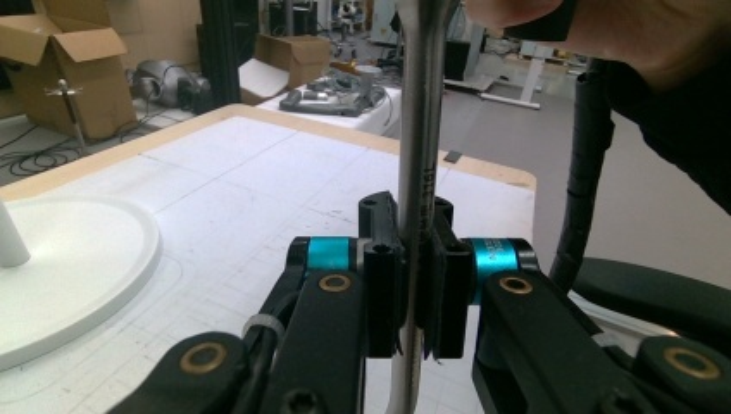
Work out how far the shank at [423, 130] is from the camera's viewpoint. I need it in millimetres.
81 millimetres
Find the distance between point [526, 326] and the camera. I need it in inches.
2.4 inches
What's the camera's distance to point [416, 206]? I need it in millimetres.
86 millimetres
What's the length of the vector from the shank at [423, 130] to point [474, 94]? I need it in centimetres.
366.4 centimetres
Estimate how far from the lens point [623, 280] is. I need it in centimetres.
34.4 centimetres
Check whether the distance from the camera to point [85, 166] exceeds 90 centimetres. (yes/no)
no
